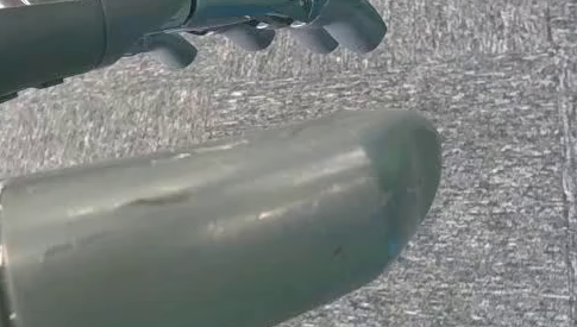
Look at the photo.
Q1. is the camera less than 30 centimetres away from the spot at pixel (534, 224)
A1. No.

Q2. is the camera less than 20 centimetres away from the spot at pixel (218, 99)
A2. No.

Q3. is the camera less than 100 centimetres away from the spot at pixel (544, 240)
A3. Yes.

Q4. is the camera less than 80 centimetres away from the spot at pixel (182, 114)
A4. Yes.

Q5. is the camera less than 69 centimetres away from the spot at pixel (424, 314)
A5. Yes.

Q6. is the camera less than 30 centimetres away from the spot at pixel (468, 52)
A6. No.

